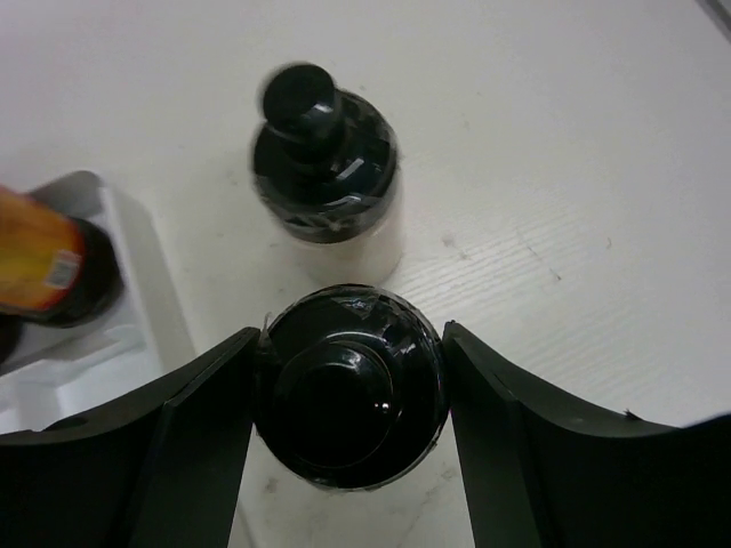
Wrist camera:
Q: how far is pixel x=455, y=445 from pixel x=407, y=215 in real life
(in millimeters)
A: 136 mm
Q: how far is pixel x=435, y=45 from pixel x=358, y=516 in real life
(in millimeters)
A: 299 mm
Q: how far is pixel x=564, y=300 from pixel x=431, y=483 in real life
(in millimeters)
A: 127 mm
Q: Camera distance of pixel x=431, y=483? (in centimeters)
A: 24 cm
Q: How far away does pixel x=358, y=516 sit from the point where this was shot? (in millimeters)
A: 239 mm
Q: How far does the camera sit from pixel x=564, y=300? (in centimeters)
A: 26 cm
